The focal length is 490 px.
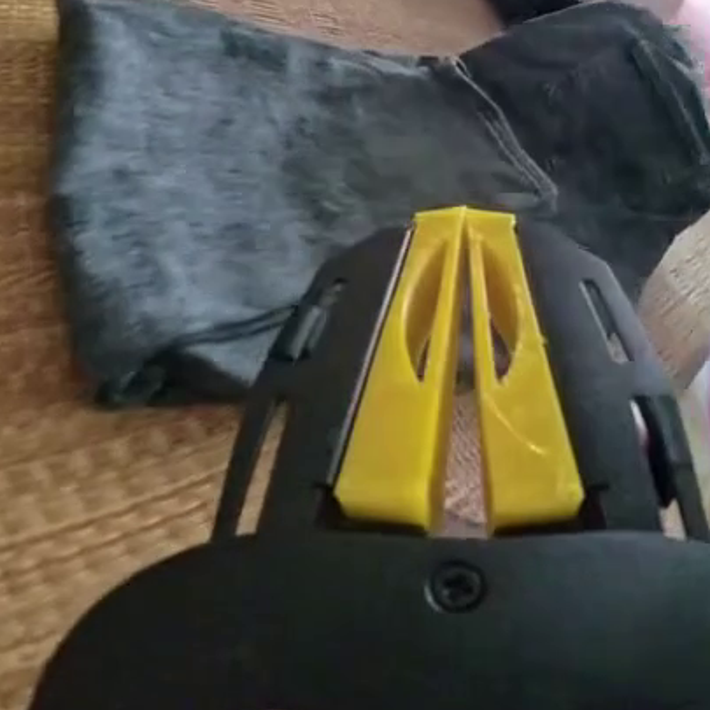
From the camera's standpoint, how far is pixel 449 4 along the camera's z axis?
3.099 feet

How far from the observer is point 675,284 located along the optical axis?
75.1cm

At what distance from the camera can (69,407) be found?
1.056 ft

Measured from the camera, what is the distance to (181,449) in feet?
1.15

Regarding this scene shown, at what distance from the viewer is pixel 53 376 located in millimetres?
322

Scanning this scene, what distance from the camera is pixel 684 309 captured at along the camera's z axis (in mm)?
721

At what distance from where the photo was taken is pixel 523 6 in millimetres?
962

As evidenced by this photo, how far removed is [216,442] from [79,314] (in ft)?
0.42

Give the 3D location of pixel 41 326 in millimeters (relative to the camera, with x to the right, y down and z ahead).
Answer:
(-226, -6, 329)

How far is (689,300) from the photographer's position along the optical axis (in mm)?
748

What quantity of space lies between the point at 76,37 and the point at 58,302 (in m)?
0.25

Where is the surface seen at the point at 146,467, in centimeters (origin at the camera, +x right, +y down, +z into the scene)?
(-14.3, 8.2, 33.5)

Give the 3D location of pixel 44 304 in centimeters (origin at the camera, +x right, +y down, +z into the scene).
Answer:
(-23.0, -2.2, 33.5)

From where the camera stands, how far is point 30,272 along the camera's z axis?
337mm
